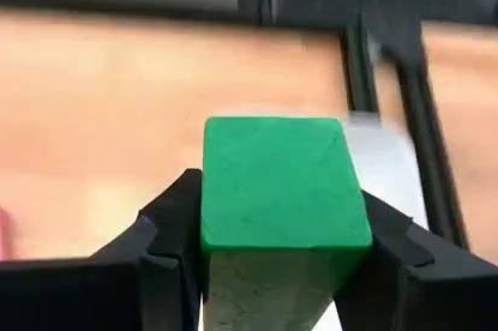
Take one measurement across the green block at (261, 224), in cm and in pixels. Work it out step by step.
Actual size ≈ 3.1 cm
Opposite edges: (202, 224), (369, 224)
Size in pixels = 369 − 202 = 167 px
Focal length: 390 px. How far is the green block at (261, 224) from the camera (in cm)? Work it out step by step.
Distance from the camera = focal length × actual size / size in pixels = 390 × 3.1 / 167 = 7.2 cm
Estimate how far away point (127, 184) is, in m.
0.309
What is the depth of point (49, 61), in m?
0.350
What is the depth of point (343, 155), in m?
0.080
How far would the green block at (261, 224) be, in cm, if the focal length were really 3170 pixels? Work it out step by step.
Distance from the camera = focal length × actual size / size in pixels = 3170 × 3.1 / 167 = 58.8 cm
